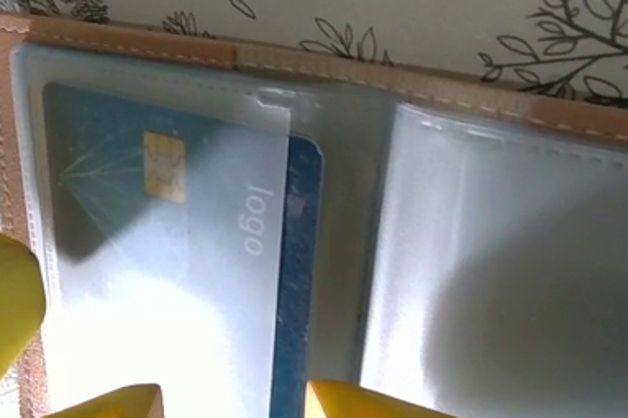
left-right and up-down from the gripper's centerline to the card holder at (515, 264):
38 mm right, then 24 mm up.
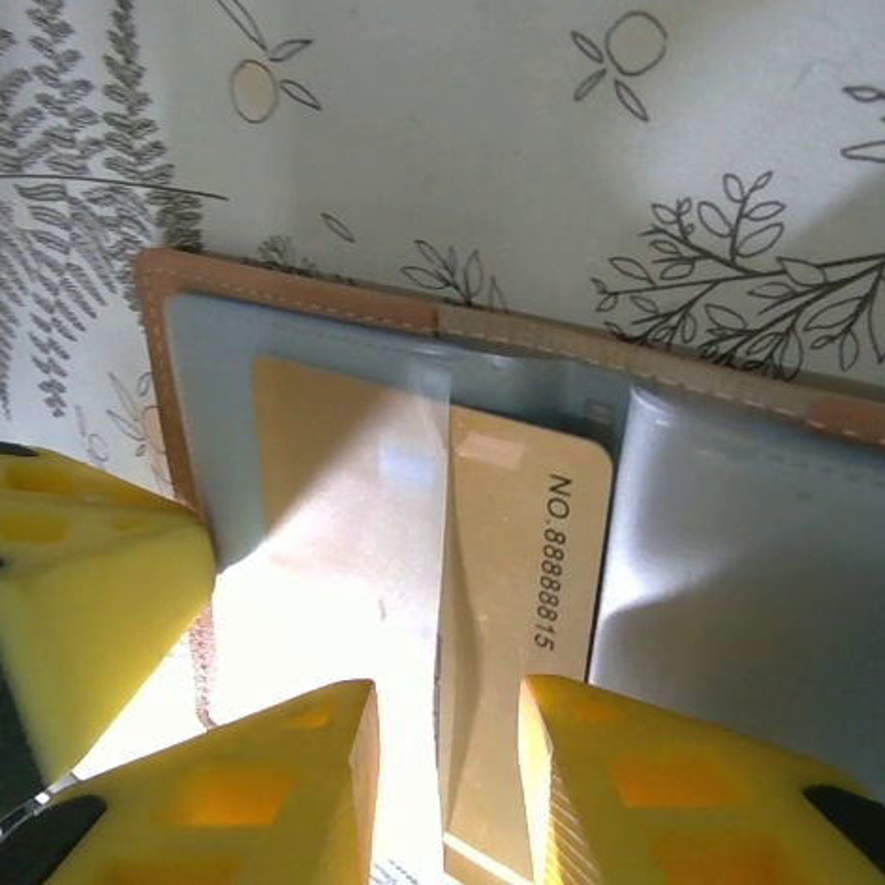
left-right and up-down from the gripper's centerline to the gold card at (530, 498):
10 mm right, then 27 mm up.
